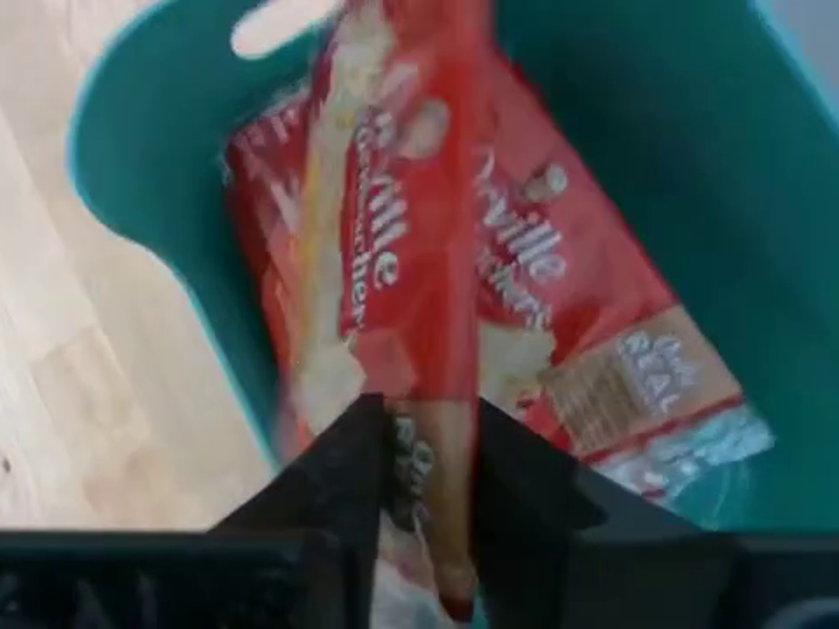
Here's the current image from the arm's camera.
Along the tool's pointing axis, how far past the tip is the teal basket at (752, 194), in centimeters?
About 7.1 centimeters
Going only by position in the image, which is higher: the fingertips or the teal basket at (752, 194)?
The teal basket at (752, 194)
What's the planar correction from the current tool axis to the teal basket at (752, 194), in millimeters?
Right by 104 millimeters, then up by 32 millimeters
